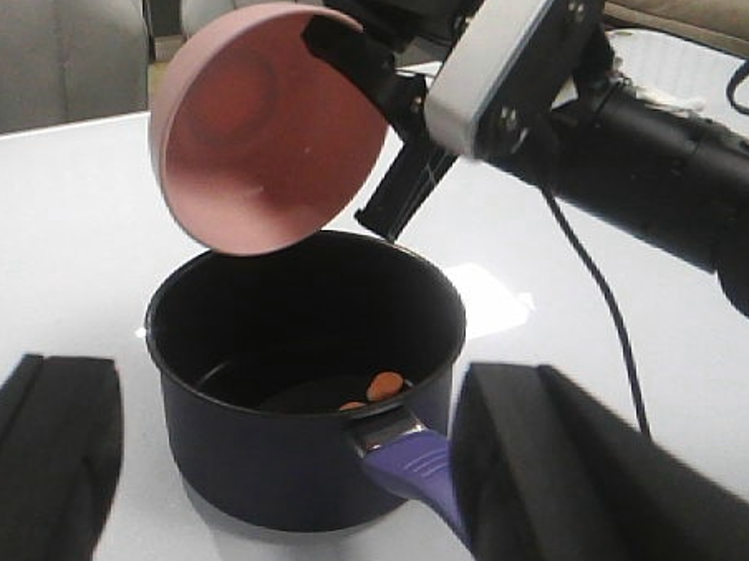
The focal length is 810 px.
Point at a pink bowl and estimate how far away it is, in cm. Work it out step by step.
Location: (265, 143)
Opposite edges: (234, 11), (295, 242)
Apparent size = √((295 - 234)² + (242 - 11)²) = 239 px
True size ≈ 12.4 cm
Depth = focal length · true size / apparent size = 810 · 12.4 / 239 = 42.0 cm
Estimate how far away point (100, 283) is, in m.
0.62
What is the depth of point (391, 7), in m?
0.37
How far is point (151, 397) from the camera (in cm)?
50.6
